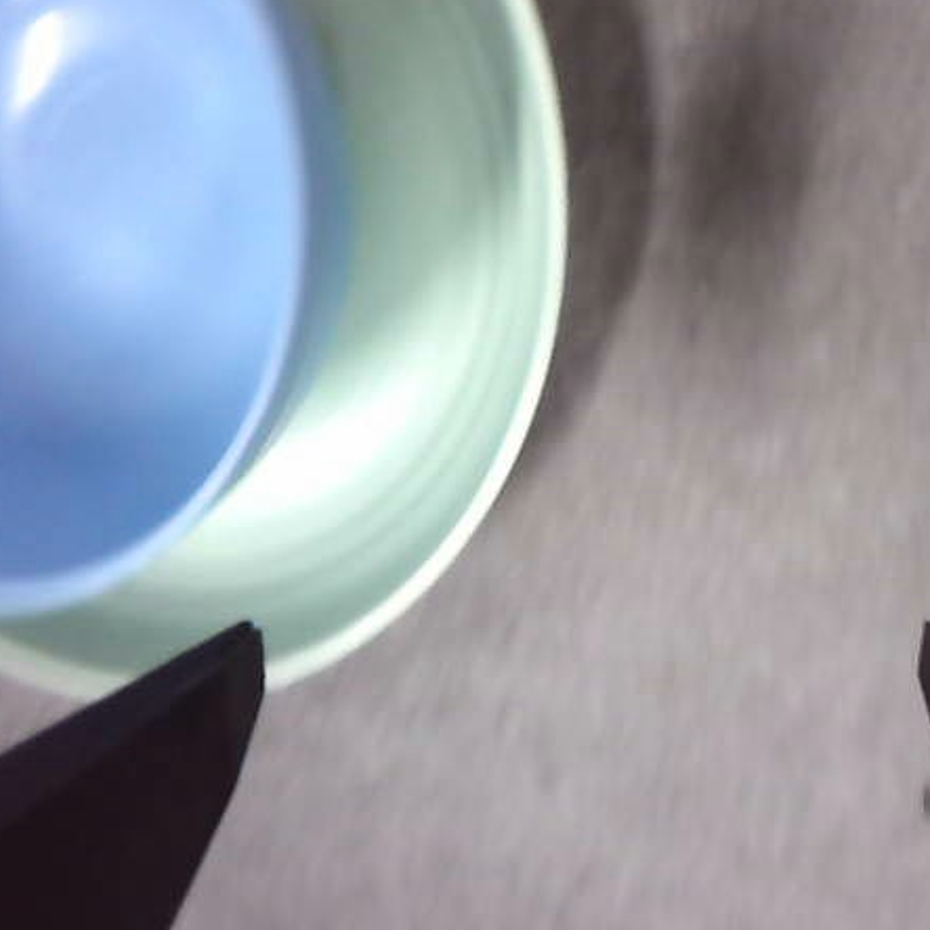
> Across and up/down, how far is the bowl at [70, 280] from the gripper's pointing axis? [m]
It's 0.118 m to the left and 0.025 m up.
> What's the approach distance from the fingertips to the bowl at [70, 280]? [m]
Close to 0.108 m.
